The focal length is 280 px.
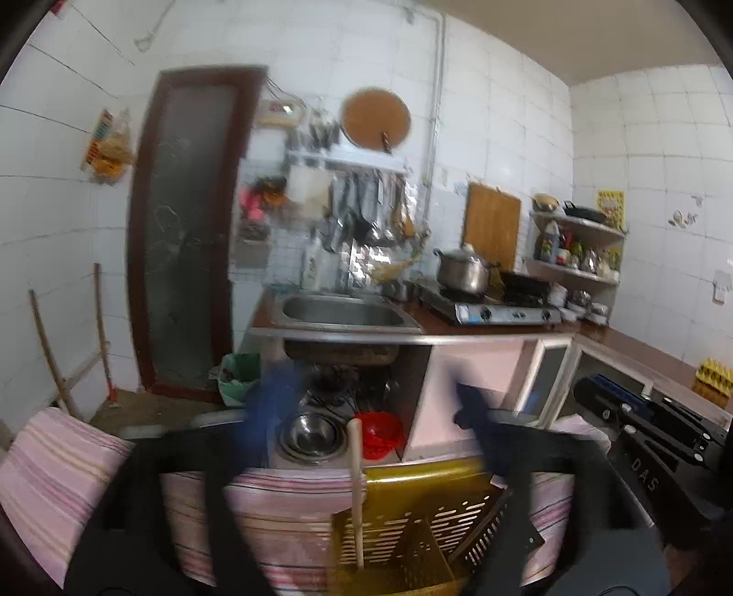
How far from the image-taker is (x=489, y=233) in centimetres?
156.5

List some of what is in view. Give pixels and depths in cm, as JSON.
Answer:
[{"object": "golden perforated metal caddy", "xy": [412, 527], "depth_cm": 17.1}]

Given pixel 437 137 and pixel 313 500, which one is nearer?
pixel 313 500

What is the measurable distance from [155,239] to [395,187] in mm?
1274

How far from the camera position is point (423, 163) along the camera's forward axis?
1.39 meters

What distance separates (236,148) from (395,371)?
129.7 cm

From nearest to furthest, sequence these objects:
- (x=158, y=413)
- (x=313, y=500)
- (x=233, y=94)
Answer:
(x=313, y=500) < (x=233, y=94) < (x=158, y=413)

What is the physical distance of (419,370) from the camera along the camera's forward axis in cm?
103.9

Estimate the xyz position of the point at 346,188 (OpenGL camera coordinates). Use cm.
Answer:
(-9.6, 48.7, -126.7)

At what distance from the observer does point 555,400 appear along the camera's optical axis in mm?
1269

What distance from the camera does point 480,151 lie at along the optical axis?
145.8 cm

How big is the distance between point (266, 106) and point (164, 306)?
1156 millimetres

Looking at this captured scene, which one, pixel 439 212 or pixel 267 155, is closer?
pixel 267 155

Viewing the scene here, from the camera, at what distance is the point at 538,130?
1.53 m

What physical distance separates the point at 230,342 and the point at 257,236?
0.60 m

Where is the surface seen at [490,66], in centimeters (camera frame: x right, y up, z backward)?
(85.2, 154.4, -133.6)

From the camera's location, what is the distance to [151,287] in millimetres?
1197

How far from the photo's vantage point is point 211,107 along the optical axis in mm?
1055
